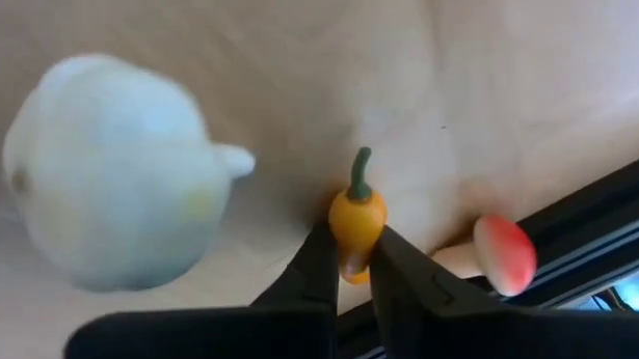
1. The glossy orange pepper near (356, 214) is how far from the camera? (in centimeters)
Approx. 9.2 cm
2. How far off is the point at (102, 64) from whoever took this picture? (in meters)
Approx. 0.062 m
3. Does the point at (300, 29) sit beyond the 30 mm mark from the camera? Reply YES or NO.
YES
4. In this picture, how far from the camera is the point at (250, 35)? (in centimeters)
Approx. 6.3 cm
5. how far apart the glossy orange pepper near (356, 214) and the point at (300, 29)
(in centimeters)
Approx. 4.9 cm
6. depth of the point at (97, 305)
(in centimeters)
Approx. 10.4 cm
